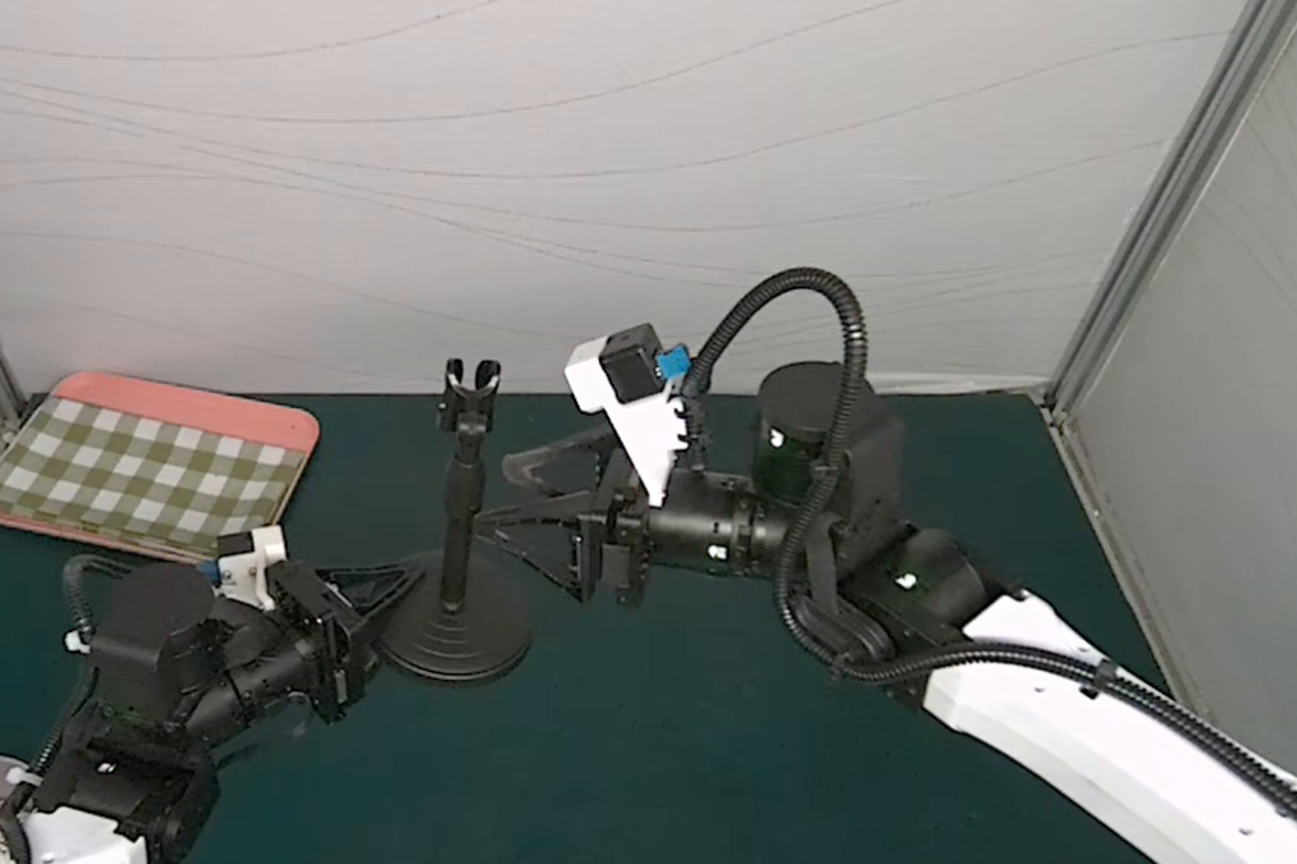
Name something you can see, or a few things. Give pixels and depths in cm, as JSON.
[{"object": "black round stand base", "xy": [439, 648], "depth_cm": 72.4}]
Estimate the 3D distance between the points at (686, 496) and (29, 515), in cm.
75.3
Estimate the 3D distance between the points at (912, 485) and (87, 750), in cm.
88.2
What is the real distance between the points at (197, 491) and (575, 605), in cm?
63.2
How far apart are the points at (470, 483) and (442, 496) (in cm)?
2.3
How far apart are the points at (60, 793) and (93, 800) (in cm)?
1.8
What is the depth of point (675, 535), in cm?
61.3
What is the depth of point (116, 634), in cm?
59.4
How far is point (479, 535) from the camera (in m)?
0.645
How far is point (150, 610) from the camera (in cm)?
61.1
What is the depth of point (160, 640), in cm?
59.1
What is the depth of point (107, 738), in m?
0.638
